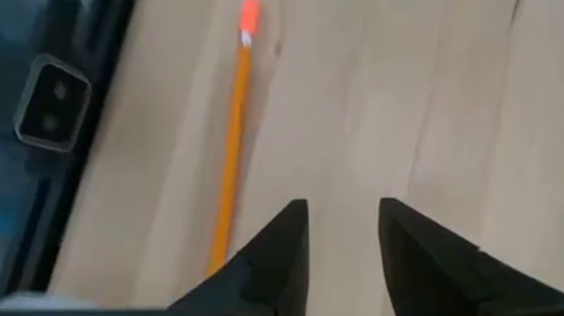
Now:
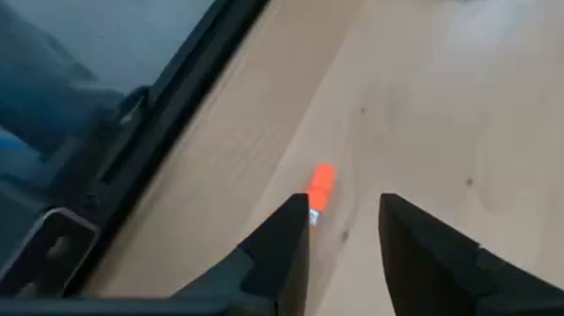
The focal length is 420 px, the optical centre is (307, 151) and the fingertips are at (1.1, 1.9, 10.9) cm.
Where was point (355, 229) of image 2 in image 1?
[287, 45]
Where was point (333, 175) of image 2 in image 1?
[259, 6]
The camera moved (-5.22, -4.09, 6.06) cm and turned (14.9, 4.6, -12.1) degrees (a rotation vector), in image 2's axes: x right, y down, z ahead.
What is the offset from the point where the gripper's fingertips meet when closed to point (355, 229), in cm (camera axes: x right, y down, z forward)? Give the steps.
Same point in image 1: (287, 45)
Lens distortion: small
Without the rotation = (287, 45) rotated by (-14.9, -4.6, 12.1) degrees = (265, 150)
Disparity in x = 265 - 355 = -90 px
Pixels from centre = 265 - 307 = -42 px
Depth = (focal length · move right - pixels from centre · move ahead) / disparity = (420 · (-5.22) - (-42) · 6.06) / (-90) = (-2192.4 - (-254.52)) / (-90) = -1937.88 / (-90) = 21.5 cm
Right of the camera = (x - centre x) · depth / focal length = (355 - 307) · 21.5 / 420 = 2.5 cm
Down from the camera = (y - centre y) · depth / focal length = (229 - 151) · 21.5 / 420 = 4.0 cm
Offset = (right, down, depth) - fingertips = (2.5, 4.0, 21.5) - (1.1, 1.9, 10.9) = (1.4, 2.1, 10.6) cm
Between the fingers? no
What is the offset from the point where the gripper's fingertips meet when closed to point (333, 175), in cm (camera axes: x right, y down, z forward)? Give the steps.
Same point in image 1: (259, 6)
Lens distortion: small
Without the rotation = (259, 6) rotated by (-14.9, -4.6, 12.1) degrees = (247, 109)
Disparity in x = 247 - 333 = -86 px
Pixels from centre = 247 - 307 = -60 px
Depth = (focal length · move right - pixels from centre · move ahead) / disparity = (420 · (-5.22) - (-60) · 6.06) / (-86) = (-2192.4 - (-363.6)) / (-86) = -1828.8 / (-86) = 21.3 cm
Right of the camera = (x - centre x) · depth / focal length = (333 - 307) · 21.3 / 420 = 1.3 cm
Down from the camera = (y - centre y) · depth / focal length = (175 - 151) · 21.3 / 420 = 1.2 cm
Offset = (right, down, depth) - fingertips = (1.3, 1.2, 21.3) - (1.1, 1.9, 10.9) = (0.2, -0.7, 10.4) cm
Between the fingers? no
